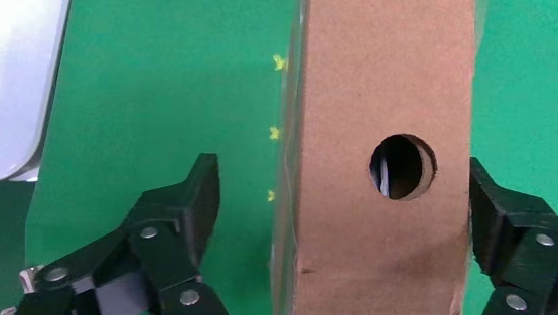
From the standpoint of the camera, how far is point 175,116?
0.39m

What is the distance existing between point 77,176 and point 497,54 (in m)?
0.39

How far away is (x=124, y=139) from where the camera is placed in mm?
395

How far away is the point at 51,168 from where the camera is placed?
15.56 inches

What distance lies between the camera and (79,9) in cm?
40.1

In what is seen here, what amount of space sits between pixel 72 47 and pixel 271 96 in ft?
0.60

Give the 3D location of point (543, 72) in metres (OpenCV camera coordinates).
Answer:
(0.239, -0.077, 0.378)

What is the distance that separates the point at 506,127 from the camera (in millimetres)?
378

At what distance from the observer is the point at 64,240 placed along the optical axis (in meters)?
0.39

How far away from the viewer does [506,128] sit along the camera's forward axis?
0.38 metres

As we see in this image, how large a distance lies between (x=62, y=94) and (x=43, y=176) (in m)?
0.07

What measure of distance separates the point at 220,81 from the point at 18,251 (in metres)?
0.24

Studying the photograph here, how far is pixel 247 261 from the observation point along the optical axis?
38.5cm

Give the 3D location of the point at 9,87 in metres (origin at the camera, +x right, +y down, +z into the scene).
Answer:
(-0.240, -0.063, 0.408)

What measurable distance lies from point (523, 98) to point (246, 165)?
10.05 inches

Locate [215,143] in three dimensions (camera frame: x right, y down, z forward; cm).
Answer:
(-5.5, -1.2, 39.0)

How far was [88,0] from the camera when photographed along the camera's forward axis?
1.315 ft

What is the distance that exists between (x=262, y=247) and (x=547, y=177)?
0.26m
